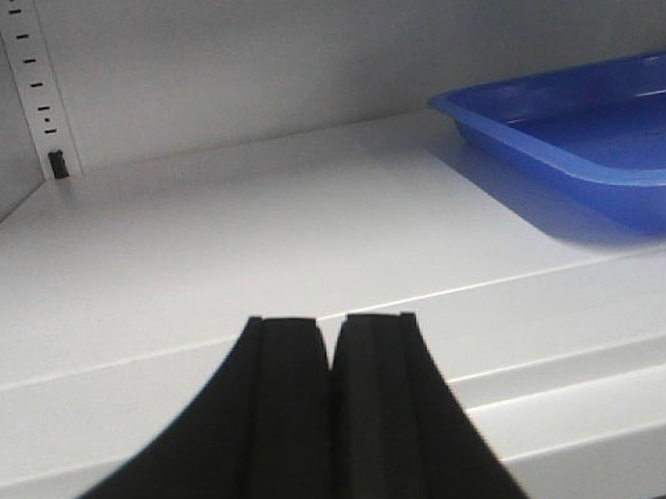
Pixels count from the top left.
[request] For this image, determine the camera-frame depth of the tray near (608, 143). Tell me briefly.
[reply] 39.3 cm, roughly.
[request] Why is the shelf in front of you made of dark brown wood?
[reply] It isn't dark brown wood; the shelf is white and looks like painted metal.
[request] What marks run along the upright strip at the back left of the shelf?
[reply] A column of short dark slots runs up the strip.
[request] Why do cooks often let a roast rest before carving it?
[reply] Resting lets the juices settle back into the meat, so less runs out when it's cut.
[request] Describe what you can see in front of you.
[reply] I see a mostly bare white metal shelf with a blue plastic container at the right, and my dark gripper fingers at the bottom.
